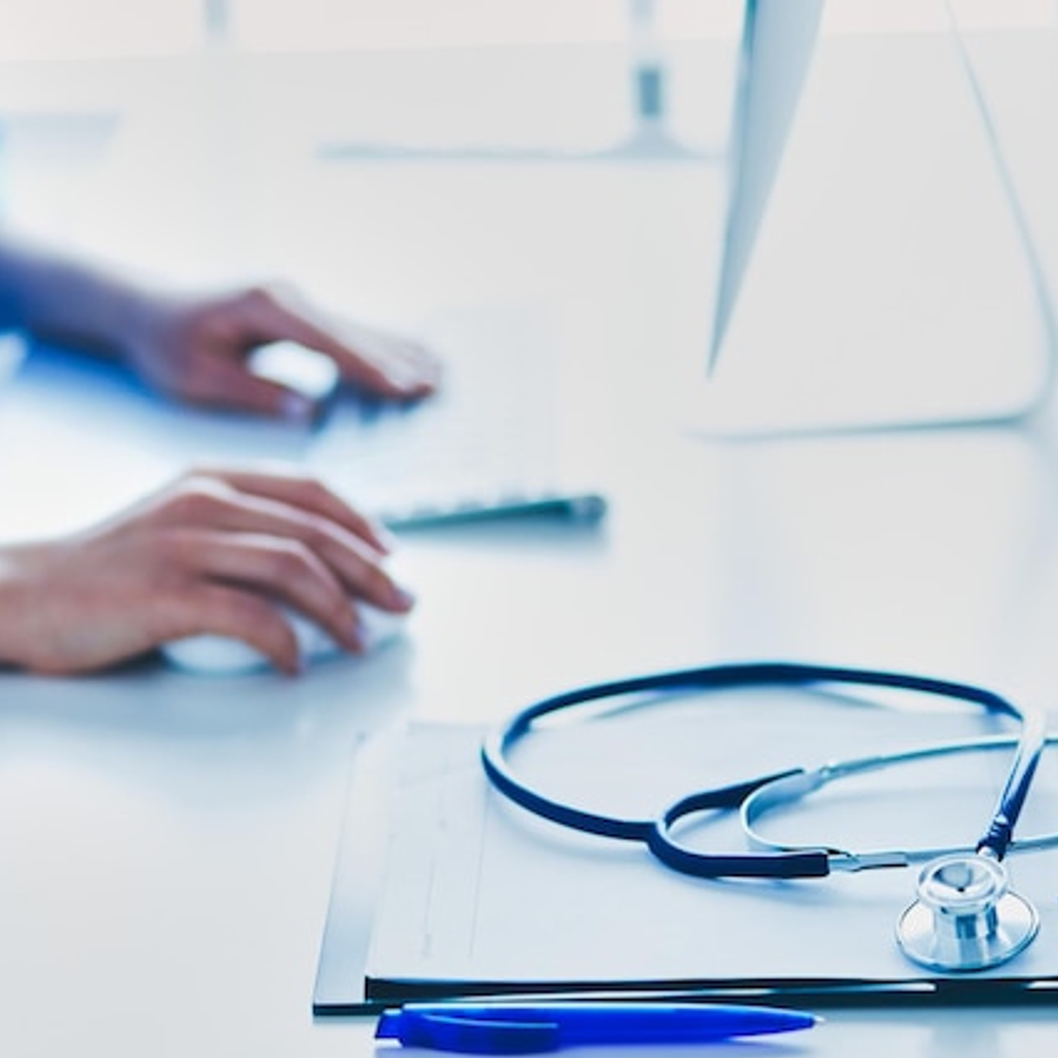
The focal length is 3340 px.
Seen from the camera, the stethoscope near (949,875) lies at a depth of 114.0 centimeters.
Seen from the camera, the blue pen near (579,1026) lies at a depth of 111.0 centimeters.
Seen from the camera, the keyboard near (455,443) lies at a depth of 156.1 centimeters.
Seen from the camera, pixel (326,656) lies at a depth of 138.5 centimeters.
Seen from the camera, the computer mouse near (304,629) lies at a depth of 137.0 centimeters.
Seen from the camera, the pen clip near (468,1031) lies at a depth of 110.8 centimeters.
